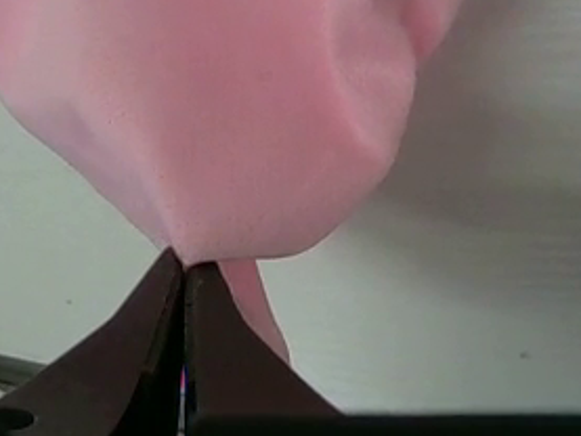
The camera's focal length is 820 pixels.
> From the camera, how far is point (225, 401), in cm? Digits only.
8.2
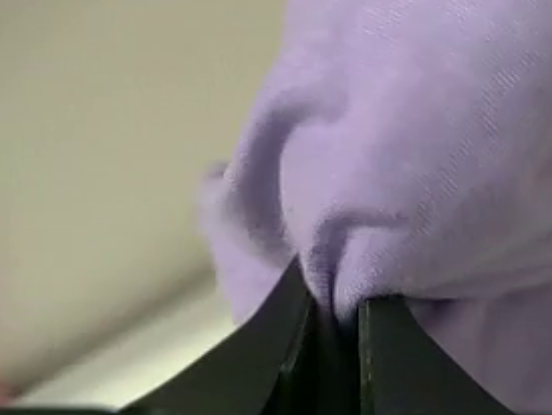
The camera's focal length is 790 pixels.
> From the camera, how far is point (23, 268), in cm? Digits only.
73.1
